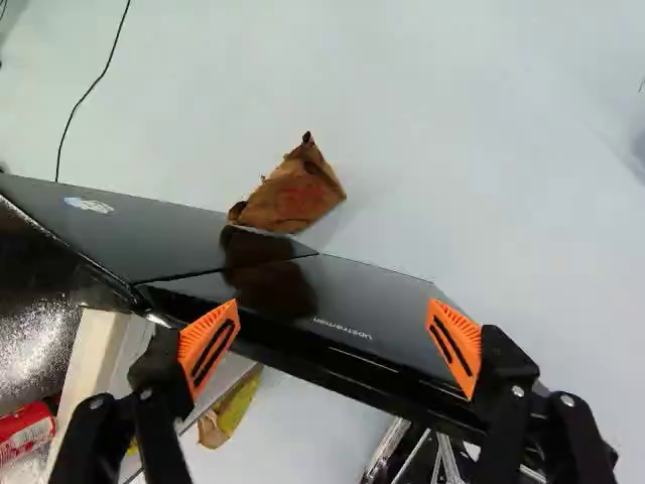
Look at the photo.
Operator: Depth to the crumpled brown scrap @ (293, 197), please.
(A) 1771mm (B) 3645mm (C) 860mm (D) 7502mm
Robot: (C) 860mm
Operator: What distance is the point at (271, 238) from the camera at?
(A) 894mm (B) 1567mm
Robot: (A) 894mm
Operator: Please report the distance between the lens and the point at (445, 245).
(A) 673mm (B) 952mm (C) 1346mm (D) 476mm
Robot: (B) 952mm
